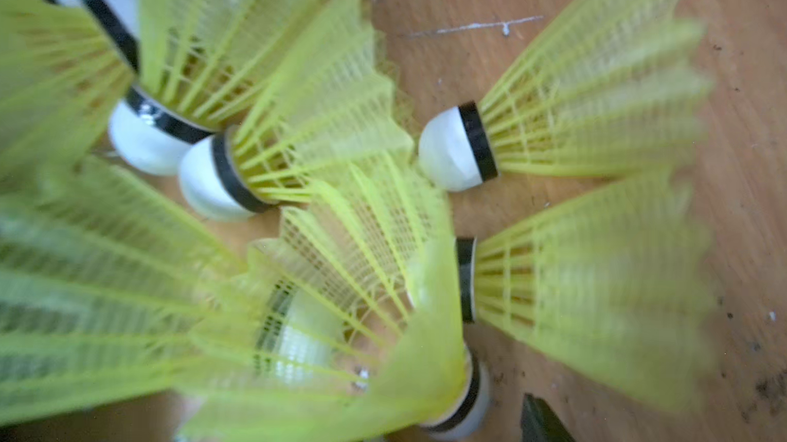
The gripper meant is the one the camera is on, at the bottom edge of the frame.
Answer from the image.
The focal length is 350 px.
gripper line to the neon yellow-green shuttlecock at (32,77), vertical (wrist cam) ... up 7.8 cm
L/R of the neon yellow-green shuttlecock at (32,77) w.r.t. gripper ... left
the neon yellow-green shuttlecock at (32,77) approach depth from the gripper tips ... 5.6 cm
